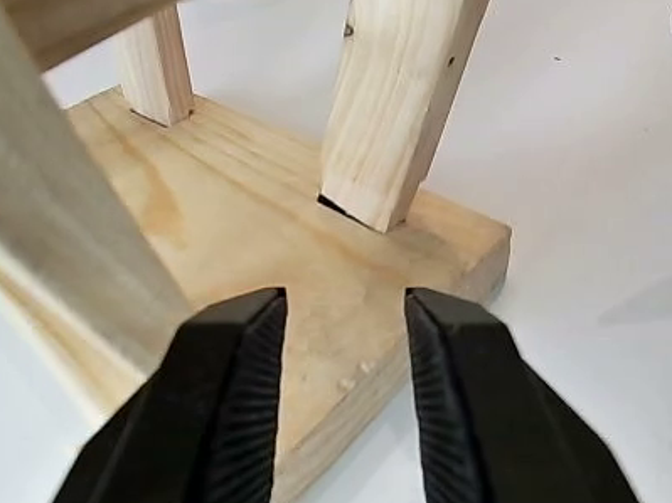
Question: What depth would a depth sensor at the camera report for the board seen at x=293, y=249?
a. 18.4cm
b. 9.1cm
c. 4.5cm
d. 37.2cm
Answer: a

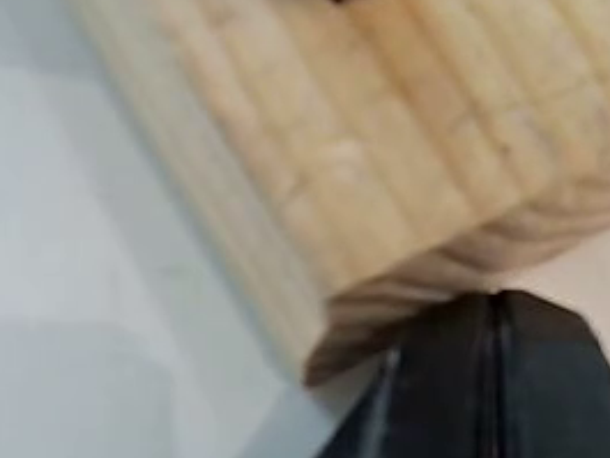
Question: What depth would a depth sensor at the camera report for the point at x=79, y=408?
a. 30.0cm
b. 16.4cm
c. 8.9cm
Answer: c

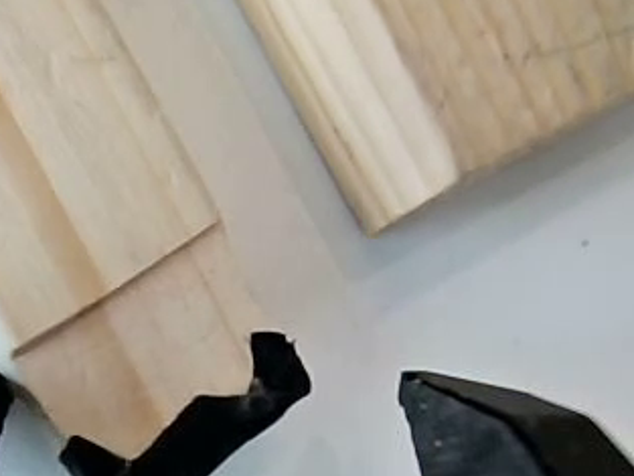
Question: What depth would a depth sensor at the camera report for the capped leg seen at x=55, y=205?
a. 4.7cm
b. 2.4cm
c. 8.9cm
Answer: c

